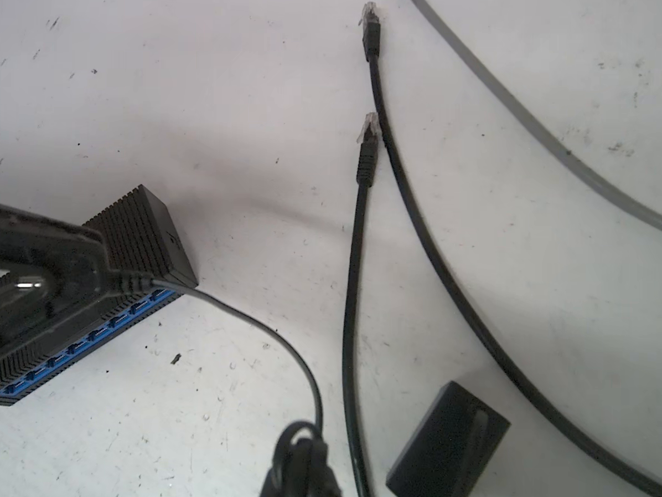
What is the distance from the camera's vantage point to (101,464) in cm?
19.4

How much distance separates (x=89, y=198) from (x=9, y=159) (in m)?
0.10

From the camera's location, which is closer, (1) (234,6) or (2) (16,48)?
(1) (234,6)

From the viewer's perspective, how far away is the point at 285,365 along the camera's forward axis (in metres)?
0.20

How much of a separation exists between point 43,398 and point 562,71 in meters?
0.37

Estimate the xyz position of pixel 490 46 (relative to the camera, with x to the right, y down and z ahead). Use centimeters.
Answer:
(10.3, -12.3, 26.4)

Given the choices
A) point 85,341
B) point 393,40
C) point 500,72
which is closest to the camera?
point 85,341

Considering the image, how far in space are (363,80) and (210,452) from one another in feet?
0.79

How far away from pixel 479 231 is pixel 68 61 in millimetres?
380

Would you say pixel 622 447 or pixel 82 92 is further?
pixel 82 92

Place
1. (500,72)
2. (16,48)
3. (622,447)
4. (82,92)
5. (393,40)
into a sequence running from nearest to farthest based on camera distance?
(622,447) < (500,72) < (393,40) < (82,92) < (16,48)

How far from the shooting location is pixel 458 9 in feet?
0.92

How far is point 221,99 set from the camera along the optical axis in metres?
0.28

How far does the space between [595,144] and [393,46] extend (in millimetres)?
141

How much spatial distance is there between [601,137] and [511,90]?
0.06 meters

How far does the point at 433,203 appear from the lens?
226mm

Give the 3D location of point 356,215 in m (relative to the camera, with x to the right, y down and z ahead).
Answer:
(0.014, -0.017, 0.224)

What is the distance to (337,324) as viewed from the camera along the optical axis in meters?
0.21

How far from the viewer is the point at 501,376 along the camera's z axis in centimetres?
18.5

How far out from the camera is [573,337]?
0.616 feet

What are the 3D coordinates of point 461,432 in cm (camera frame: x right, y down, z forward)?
(5.9, 7.8, 17.1)

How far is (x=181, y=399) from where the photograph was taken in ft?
0.66
